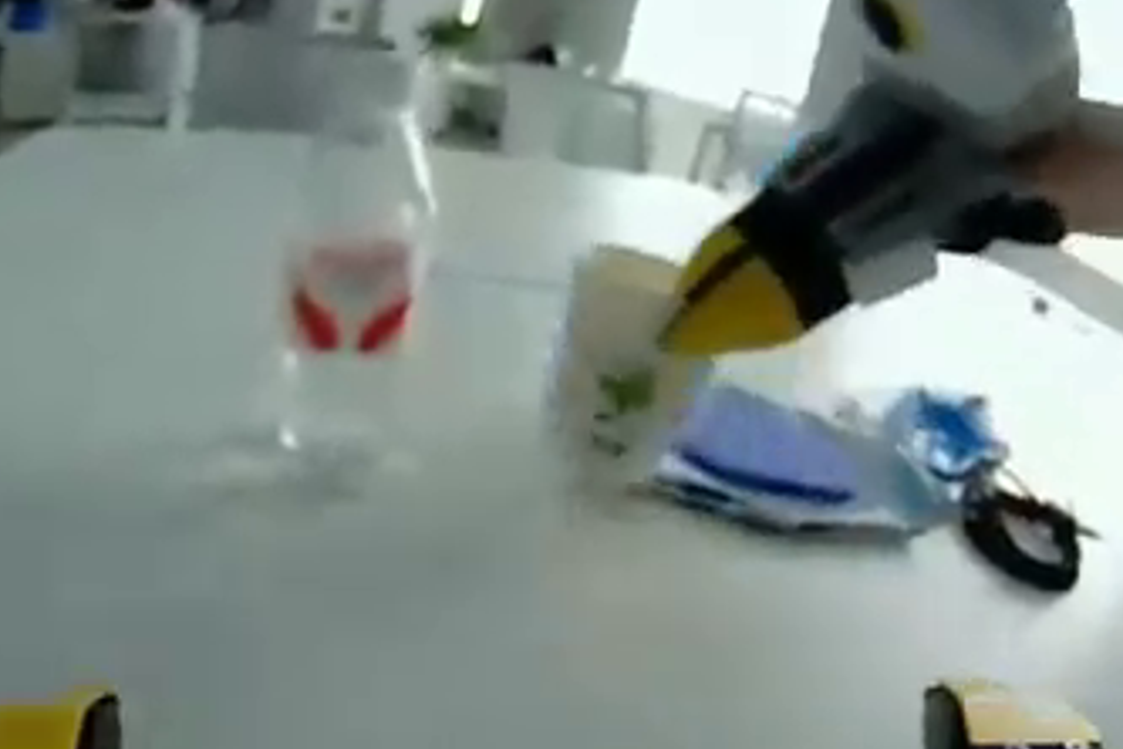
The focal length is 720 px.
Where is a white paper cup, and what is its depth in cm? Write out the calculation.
Position in the image: (622, 393)
Endpoints: (601, 484), (658, 259)
Apparent size = sqrt((658 - 601)^2 + (484 - 259)^2) = 232 px
True size: about 9.1 cm
Distance from the camera = focal length * true size / apparent size = 720 * 9.1 / 232 = 28.2 cm
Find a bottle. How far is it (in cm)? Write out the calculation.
Position in the image: (359, 241)
Endpoints: (289, 253), (422, 274)
Apparent size = sqrt((422 - 289)^2 + (274 - 253)^2) = 135 px
True size: about 5.1 cm
Distance from the camera = focal length * true size / apparent size = 720 * 5.1 / 135 = 27.2 cm
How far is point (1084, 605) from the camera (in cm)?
31.4
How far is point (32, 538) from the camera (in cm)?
22.8
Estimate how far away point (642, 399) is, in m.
0.263
